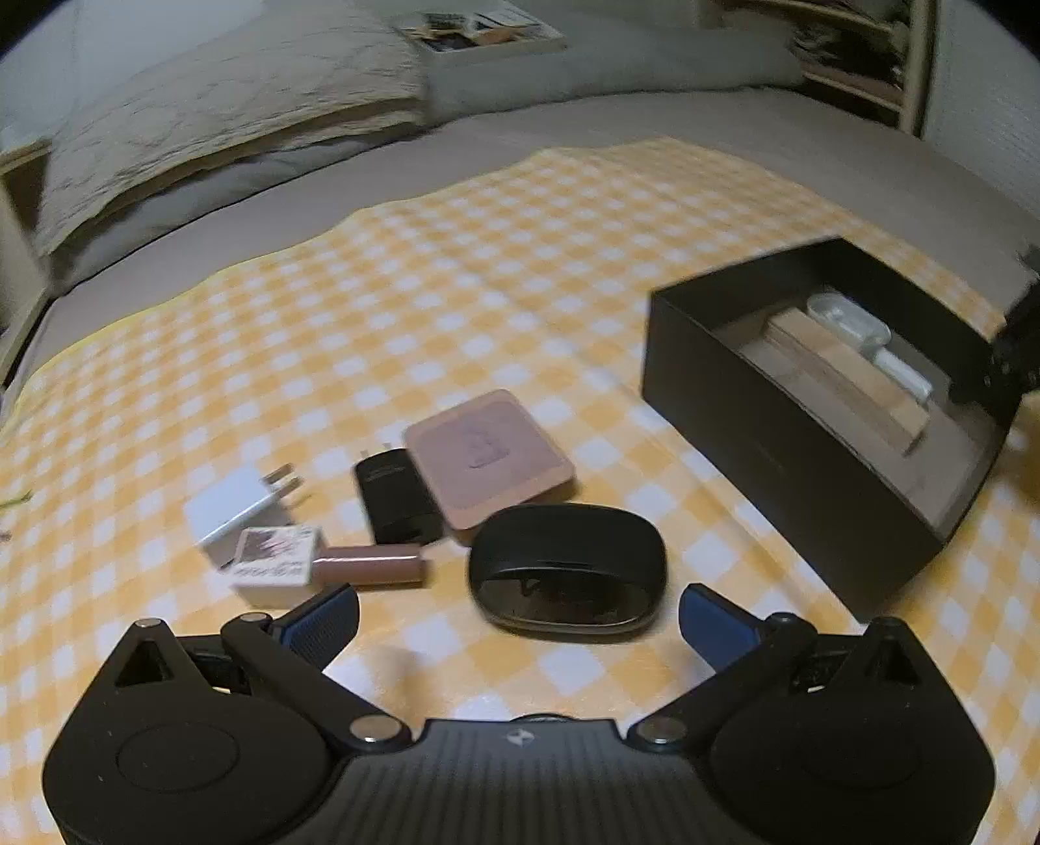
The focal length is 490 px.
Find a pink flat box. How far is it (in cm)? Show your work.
Pixel: (489, 455)
Edges: (427, 489), (547, 433)
Size in pixels = sqrt((547 - 427)**2 + (489 - 433)**2) = 132 px
Real size ~ 6.5 cm
Depth = focal length * real size / size in pixels = 490 * 6.5 / 132 = 24.1 cm
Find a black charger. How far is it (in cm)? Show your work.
Pixel: (395, 498)
Edges: (364, 512), (428, 489)
Size in pixels = sqrt((428 - 364)**2 + (512 - 489)**2) = 68 px
Real size ~ 3.1 cm
Depth = focal length * real size / size in pixels = 490 * 3.1 / 68 = 22.3 cm
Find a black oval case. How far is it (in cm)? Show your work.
Pixel: (567, 566)
Edges: (467, 568), (666, 576)
Size in pixels = sqrt((666 - 467)**2 + (576 - 568)**2) = 199 px
Real size ~ 7.7 cm
Depth = focal length * real size / size in pixels = 490 * 7.7 / 199 = 19.0 cm
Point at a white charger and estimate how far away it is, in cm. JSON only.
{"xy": [238, 507], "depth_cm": 20.4}
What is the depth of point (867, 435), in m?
0.237
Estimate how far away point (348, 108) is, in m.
0.589
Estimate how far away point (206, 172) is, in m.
0.545
